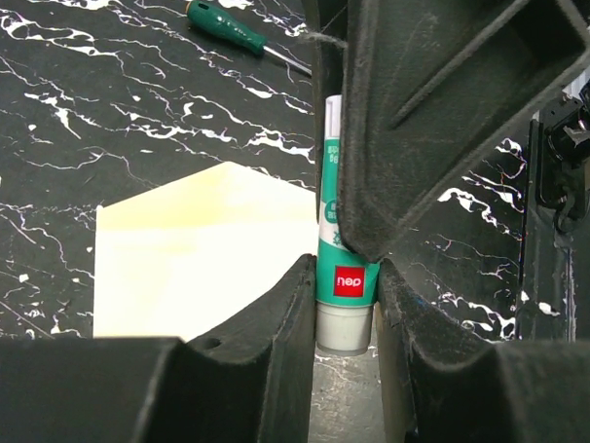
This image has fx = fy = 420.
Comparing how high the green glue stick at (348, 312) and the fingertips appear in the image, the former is lower.
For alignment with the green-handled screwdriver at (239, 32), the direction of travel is left.
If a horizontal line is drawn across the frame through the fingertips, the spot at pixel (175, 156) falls above it.
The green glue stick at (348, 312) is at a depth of 0.121 meters.
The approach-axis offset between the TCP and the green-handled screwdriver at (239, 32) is 0.359 meters.
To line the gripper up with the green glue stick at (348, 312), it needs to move 0.001 meters to the right.
